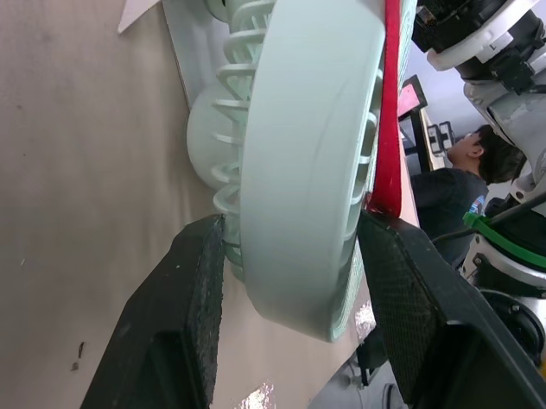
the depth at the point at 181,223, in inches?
5.4 in
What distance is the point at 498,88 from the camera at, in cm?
21.5 cm
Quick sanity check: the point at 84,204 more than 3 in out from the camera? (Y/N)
Y
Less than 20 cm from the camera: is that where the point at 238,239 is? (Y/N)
Y
